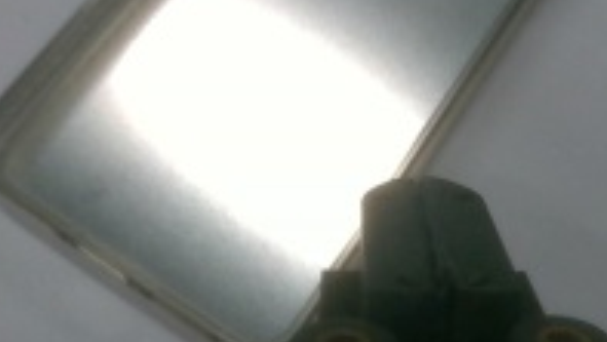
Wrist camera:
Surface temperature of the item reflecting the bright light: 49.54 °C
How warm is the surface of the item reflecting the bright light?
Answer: Its surface temperature is 49.54 °C.
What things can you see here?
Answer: There is a flat, shiny silver-grey rectangular object on a pale surface, with part of a dark gripper in front.
Is point x=506, y=198 farther from the camera than point x=44, y=63?
Answer: No
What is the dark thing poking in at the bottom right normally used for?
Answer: Grasping and holding things.
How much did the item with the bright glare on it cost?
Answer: Can't tell from the photo.
What is the distance between the camera and point x=476, y=328? A rough figure will do.
Answer: 7 centimetres
